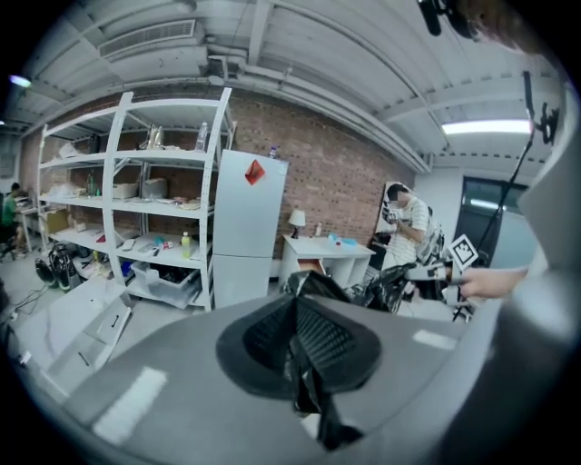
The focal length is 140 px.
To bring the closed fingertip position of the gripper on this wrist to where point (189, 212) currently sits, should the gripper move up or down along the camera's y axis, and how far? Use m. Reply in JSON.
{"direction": "up", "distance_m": 0.166}

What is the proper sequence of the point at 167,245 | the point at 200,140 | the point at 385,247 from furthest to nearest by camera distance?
the point at 385,247
the point at 167,245
the point at 200,140

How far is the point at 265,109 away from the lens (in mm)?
1398

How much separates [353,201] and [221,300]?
2.31m

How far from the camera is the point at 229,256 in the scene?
1.11 metres

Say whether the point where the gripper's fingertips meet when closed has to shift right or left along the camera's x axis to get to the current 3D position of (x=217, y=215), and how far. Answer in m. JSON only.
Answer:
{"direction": "left", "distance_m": 0.595}

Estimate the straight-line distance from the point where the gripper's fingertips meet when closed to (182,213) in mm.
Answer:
1116

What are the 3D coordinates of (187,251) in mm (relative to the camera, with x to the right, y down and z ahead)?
(-883, 203, 984)

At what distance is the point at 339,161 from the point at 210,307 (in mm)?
2488

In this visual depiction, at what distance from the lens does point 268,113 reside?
1425 millimetres

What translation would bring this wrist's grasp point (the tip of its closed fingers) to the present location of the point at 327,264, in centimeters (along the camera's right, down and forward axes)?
(57.4, 56.7, 206.5)

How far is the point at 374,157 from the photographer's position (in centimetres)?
209.3

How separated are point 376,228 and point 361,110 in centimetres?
207.9

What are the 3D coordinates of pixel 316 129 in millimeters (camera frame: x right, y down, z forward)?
(341, -1372, 1665)

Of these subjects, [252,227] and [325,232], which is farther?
[325,232]

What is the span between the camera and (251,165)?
38.65 inches

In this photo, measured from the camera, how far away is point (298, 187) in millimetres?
1800

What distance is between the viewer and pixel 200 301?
1.07m

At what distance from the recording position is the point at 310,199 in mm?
1907

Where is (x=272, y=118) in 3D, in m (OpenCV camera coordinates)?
(-0.243, -1.379, 1.458)

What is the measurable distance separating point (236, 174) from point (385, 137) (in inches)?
90.51

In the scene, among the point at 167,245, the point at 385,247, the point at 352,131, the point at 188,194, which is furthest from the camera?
the point at 385,247

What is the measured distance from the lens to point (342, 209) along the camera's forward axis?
212.9 centimetres

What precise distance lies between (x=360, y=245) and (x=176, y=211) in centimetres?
232.6

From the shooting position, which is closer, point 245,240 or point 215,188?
point 245,240

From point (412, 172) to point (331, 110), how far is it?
2729mm
